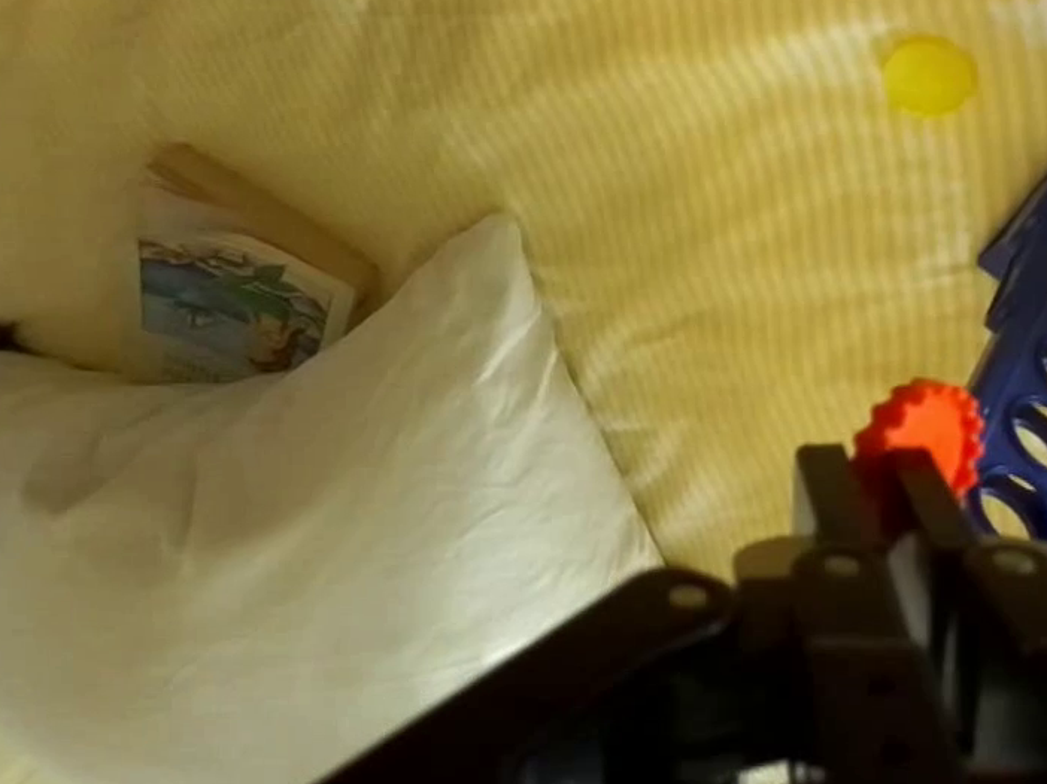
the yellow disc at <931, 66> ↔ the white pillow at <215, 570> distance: 37.3 cm
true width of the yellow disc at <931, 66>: 3.2 cm
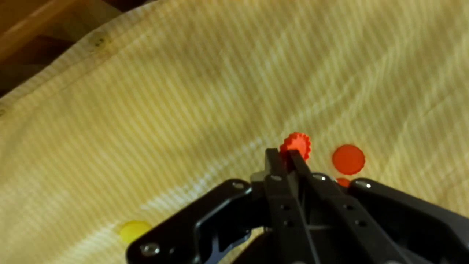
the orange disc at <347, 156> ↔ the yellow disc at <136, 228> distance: 23.3 cm
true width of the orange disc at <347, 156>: 3.4 cm
